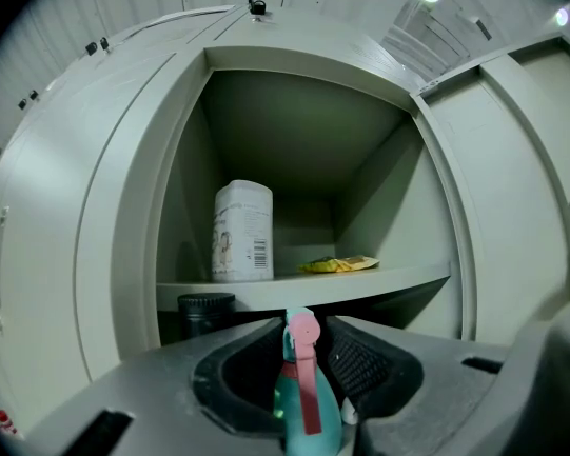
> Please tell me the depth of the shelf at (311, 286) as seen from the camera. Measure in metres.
~0.109 m.
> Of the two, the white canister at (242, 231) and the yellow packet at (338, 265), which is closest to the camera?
The white canister.
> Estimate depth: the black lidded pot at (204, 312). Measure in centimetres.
~7.4 cm.
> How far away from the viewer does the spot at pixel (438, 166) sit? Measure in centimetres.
~12.6 cm.
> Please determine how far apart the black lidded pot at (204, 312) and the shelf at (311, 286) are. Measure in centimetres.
~7.1 cm.
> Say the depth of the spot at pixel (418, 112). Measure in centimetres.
~14.0 cm.
